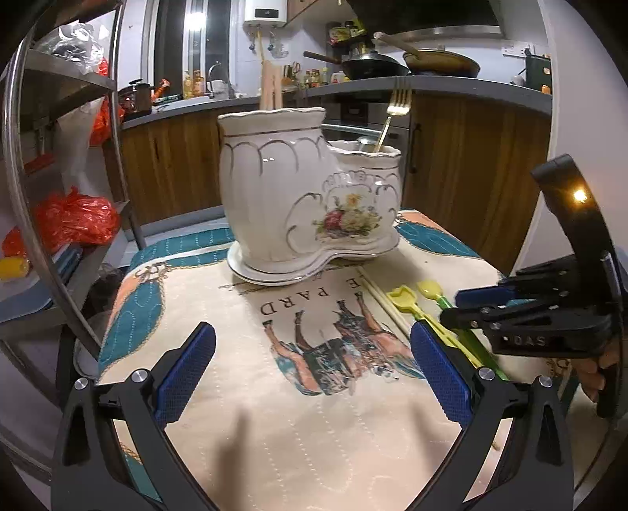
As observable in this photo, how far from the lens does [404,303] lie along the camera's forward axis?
19.8 cm

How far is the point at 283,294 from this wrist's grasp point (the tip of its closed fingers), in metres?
0.087

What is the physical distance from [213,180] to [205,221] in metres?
0.285

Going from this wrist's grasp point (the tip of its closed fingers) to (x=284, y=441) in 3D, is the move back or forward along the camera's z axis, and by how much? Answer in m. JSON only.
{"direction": "back", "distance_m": 0.024}

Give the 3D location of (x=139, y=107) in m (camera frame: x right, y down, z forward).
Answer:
(-1.087, -0.947, 1.015)

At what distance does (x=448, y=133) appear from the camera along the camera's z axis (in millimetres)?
475

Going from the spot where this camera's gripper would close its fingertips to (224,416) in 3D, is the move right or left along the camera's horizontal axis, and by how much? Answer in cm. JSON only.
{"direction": "left", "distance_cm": 5.2}

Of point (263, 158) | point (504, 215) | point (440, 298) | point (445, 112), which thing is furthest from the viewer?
point (445, 112)

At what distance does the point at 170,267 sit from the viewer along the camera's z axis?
0.231 m

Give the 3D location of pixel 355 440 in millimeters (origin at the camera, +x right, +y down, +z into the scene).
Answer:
(25, 103, 107)

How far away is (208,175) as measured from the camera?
4.505 feet

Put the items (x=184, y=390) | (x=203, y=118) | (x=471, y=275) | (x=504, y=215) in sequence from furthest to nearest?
1. (x=203, y=118)
2. (x=504, y=215)
3. (x=471, y=275)
4. (x=184, y=390)

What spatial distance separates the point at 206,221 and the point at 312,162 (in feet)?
5.047

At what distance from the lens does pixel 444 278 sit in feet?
0.757

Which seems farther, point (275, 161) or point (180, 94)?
point (180, 94)

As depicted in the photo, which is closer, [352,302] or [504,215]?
[352,302]

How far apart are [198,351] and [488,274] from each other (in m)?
0.295

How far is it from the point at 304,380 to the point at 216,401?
0.059m

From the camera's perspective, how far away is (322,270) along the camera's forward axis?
24.5cm

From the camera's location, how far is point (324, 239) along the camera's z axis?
0.694 ft

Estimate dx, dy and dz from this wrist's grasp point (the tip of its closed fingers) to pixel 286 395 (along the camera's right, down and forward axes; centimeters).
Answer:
(-1.5, 5.2, 0.3)

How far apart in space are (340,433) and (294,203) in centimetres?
15.1

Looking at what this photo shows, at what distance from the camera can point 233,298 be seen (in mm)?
207

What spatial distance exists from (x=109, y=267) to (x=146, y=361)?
2.894 feet

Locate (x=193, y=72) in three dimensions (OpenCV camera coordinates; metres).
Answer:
(-0.985, -1.545, 1.402)

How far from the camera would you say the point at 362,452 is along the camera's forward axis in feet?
0.327
